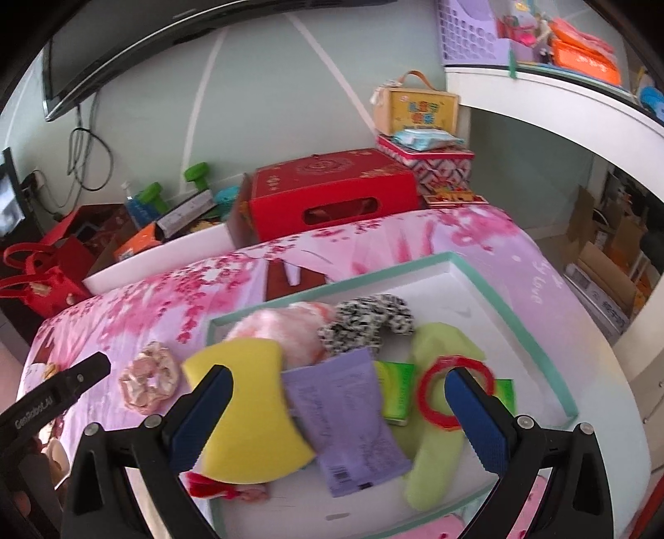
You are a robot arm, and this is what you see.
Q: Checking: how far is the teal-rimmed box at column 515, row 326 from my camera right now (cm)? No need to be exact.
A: About 20 cm.
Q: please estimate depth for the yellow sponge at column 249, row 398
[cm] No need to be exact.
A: About 14 cm.
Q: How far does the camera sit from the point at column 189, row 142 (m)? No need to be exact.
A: About 0.51 m.
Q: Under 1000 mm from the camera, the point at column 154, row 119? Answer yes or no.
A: Yes.
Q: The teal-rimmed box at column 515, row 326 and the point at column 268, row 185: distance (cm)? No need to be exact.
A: About 48 cm.
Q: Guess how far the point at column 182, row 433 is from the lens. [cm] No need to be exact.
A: About 6 cm.
